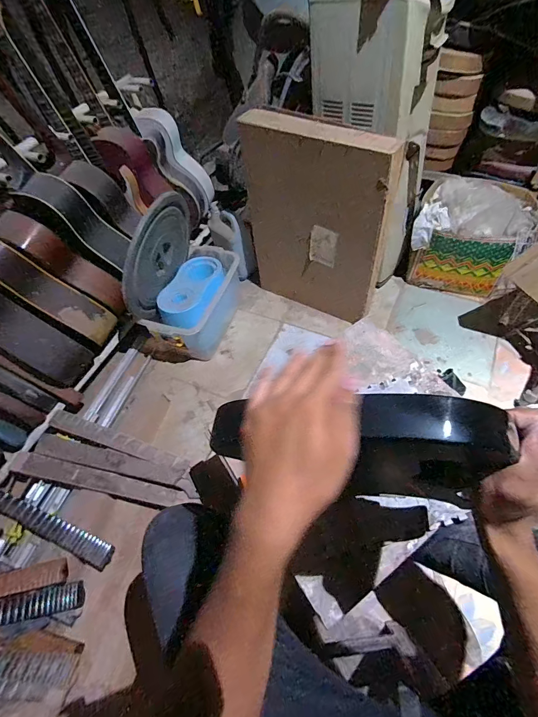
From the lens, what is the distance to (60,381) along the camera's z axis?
3.995 feet

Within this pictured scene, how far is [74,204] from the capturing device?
1.138 meters

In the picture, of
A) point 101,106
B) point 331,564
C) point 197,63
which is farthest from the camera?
point 197,63

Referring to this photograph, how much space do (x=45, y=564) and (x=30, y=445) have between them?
14.92 inches

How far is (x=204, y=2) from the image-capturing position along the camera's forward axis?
1.619 meters

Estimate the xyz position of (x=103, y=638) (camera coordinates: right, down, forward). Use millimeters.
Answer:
(-426, 725, 929)

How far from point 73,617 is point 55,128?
1428mm

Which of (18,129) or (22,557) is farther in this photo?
(18,129)

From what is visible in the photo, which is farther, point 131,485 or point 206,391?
point 206,391

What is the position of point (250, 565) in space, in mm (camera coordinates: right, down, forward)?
(-12, 147, 251)

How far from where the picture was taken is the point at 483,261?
1.240m

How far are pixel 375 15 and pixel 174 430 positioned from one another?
1.287 metres

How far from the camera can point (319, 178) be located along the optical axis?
1016 millimetres

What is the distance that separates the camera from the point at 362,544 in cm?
64.8

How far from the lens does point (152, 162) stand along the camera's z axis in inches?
52.83

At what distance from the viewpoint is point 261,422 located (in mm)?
286

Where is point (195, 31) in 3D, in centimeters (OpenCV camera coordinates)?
(-33.9, -152.7, 159.9)

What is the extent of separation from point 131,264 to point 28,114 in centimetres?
55.7

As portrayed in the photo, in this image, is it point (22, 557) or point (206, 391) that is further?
point (206, 391)

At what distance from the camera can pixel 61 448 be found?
1.164 meters

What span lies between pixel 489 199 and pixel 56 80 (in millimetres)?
1582

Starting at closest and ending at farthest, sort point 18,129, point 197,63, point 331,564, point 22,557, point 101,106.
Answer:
point 331,564 → point 22,557 → point 18,129 → point 101,106 → point 197,63

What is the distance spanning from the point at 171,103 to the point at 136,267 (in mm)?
1173
